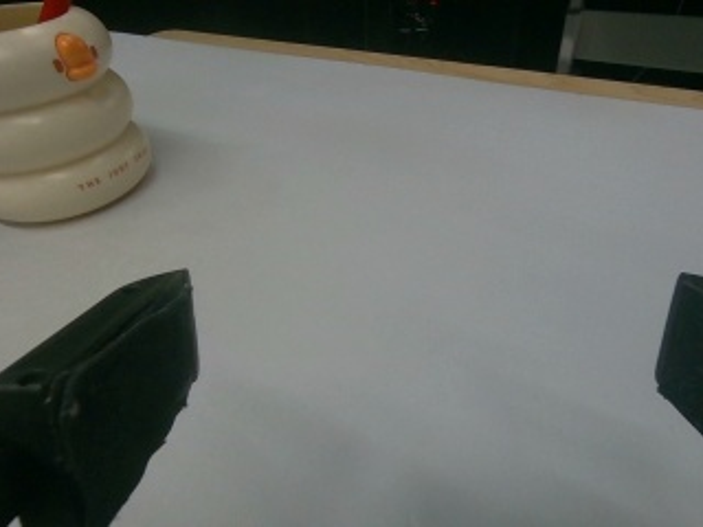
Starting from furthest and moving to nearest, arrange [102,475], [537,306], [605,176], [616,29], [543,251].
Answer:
[616,29] → [605,176] → [543,251] → [537,306] → [102,475]

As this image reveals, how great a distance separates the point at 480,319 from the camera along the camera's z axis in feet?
0.658

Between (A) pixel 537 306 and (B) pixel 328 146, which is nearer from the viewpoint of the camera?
(A) pixel 537 306

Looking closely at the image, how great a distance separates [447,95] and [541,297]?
0.791ft

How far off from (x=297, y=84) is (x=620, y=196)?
295mm

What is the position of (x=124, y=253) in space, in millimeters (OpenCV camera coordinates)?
(-119, -5, 257)

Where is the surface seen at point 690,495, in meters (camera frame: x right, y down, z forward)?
(0.103, 0.070, 0.138)

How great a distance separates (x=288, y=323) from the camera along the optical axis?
208 millimetres

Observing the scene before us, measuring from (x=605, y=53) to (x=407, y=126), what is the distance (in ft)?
4.949

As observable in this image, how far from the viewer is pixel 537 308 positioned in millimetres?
202

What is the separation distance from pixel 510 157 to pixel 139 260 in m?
0.229

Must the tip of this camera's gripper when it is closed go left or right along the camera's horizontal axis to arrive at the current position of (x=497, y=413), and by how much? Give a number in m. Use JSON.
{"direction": "right", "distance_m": 0.037}

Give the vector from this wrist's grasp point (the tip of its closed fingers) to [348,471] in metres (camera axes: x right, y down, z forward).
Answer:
(-0.016, 0.061, 0.044)

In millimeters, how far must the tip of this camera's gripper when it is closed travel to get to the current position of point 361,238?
141

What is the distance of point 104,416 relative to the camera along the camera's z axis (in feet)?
0.206

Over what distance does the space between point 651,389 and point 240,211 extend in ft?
0.720

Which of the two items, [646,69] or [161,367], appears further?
[646,69]

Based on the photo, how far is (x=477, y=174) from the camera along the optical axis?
290 millimetres

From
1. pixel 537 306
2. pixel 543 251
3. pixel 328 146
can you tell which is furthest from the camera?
pixel 328 146

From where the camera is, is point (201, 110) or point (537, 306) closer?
point (537, 306)

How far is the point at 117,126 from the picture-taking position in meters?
0.276

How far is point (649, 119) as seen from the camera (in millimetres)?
331

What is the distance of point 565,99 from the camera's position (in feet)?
1.212

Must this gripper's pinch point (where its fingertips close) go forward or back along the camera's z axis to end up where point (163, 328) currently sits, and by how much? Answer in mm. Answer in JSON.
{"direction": "back", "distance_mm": 35}

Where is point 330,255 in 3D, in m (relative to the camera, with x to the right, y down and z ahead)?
(-0.010, -0.004, 0.242)

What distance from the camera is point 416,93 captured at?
0.399 meters

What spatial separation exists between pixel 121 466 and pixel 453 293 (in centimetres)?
16.7
